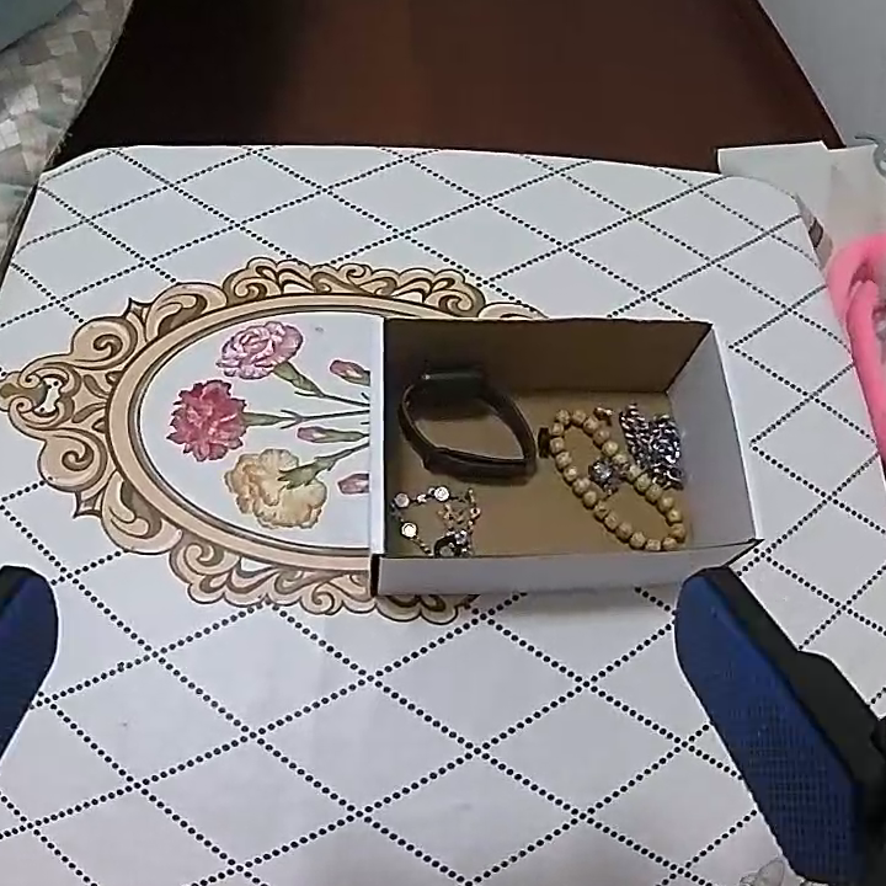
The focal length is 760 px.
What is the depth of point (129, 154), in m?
0.518
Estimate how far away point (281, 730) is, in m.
0.324
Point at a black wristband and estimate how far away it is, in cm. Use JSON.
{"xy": [460, 384], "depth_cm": 38.9}
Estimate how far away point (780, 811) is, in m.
0.070
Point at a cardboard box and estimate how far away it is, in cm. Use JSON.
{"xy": [555, 367], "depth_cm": 39.1}
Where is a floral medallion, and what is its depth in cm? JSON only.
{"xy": [201, 417], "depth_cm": 41.0}
